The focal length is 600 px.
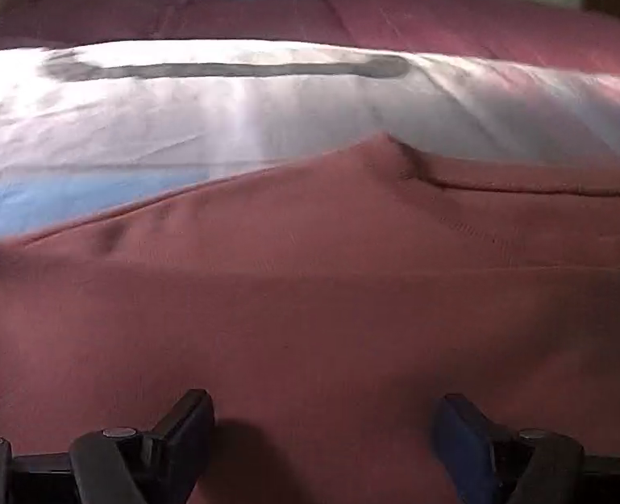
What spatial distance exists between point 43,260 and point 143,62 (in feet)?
0.690

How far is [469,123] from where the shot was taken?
0.325 m

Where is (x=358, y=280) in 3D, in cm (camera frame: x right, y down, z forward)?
(1.6, 1.0, 20.4)

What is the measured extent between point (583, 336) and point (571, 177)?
0.129 meters

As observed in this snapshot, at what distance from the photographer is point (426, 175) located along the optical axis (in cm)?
26.8

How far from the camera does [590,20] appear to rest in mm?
1706

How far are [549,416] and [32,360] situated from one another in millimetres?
153

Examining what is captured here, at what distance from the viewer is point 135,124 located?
0.292 metres

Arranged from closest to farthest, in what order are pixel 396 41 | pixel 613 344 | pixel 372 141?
1. pixel 613 344
2. pixel 372 141
3. pixel 396 41

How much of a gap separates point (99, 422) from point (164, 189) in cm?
11.9

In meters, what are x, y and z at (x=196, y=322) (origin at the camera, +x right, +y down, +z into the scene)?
(-0.035, 0.022, 0.183)

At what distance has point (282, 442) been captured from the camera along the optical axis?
0.154 meters

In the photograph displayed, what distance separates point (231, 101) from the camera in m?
0.321

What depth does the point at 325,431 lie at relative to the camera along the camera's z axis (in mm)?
158

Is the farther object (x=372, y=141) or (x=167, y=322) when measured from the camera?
(x=372, y=141)

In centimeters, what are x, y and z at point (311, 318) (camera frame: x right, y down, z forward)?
(0.0, 2.1, 18.9)

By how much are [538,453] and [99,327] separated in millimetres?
133

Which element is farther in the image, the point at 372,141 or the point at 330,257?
the point at 372,141

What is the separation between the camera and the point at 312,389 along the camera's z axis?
16.8 cm

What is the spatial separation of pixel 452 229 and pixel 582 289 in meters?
0.059

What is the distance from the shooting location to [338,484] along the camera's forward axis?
0.145m

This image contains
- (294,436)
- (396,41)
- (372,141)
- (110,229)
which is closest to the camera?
(294,436)
